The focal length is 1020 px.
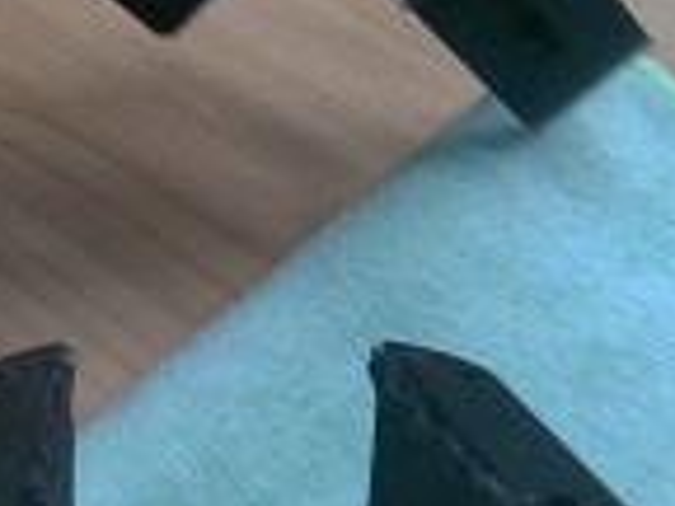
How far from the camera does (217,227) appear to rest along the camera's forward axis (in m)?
0.208

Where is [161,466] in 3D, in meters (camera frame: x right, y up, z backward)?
(-0.029, -0.036, -0.166)

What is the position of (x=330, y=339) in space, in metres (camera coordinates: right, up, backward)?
(-0.002, -0.016, -0.188)

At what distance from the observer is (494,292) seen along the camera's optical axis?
19.8cm

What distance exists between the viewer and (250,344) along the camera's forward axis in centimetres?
18.6

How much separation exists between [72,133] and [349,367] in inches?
3.51

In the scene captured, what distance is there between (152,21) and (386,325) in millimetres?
70

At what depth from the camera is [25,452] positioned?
0.075m

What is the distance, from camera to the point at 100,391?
0.580 ft

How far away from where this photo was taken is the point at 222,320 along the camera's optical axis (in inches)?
7.48

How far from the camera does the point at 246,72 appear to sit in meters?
0.245

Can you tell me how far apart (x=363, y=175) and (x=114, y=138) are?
56 mm

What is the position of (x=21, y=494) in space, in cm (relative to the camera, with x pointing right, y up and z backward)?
(-2.2, -1.7, -6.9)

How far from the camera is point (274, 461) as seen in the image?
0.168 metres

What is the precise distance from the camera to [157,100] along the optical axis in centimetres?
23.7

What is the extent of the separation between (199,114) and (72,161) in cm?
3.1

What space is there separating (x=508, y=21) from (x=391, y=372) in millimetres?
92

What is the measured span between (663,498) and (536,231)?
0.061 meters
